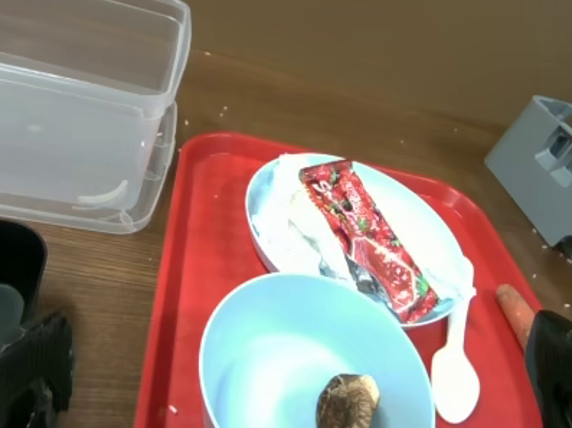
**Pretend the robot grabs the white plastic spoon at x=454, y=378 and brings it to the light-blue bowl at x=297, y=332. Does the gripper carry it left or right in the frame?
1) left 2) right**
1

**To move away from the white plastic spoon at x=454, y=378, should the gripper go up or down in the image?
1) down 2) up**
2

